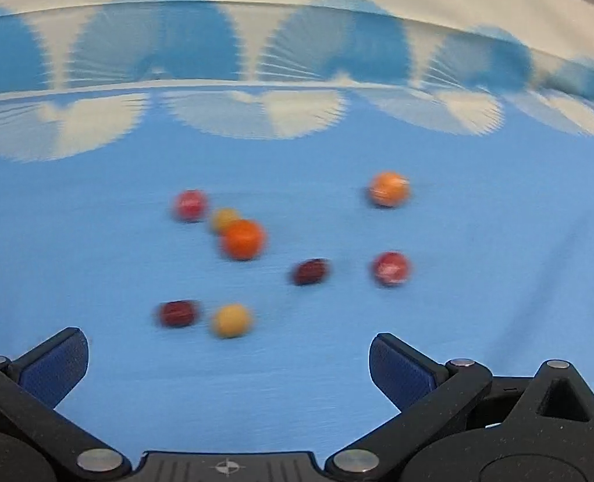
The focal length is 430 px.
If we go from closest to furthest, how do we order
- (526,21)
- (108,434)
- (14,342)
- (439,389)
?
(439,389) < (108,434) < (14,342) < (526,21)

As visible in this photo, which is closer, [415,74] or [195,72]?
[195,72]

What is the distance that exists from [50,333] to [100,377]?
0.065m

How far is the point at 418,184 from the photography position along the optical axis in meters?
0.507

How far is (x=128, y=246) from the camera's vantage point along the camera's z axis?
0.392 m

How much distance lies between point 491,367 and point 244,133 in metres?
0.411

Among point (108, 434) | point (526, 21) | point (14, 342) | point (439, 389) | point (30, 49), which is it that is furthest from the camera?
point (526, 21)

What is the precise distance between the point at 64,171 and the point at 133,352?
0.289 metres

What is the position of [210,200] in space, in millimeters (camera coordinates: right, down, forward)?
(-91, -43, 453)

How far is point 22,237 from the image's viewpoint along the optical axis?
38.6cm

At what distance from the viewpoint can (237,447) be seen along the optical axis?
0.860 ft

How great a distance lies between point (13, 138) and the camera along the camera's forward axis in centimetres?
51.9

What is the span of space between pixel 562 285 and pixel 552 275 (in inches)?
0.65

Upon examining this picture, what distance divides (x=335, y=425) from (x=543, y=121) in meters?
0.680

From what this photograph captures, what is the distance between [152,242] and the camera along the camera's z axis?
1.310ft

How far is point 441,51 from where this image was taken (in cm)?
70.0

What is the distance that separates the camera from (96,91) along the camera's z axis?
0.587 m

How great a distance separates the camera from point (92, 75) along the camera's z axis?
0.573 metres

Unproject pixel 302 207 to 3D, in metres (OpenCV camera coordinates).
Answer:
(0.006, -0.035, 0.456)

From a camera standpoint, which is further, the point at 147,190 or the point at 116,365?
the point at 147,190

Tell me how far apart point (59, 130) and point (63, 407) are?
16.92 inches

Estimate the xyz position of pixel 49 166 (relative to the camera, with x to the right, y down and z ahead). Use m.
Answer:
(-0.310, -0.095, 0.480)

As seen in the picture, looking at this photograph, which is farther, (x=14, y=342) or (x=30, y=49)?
(x=30, y=49)
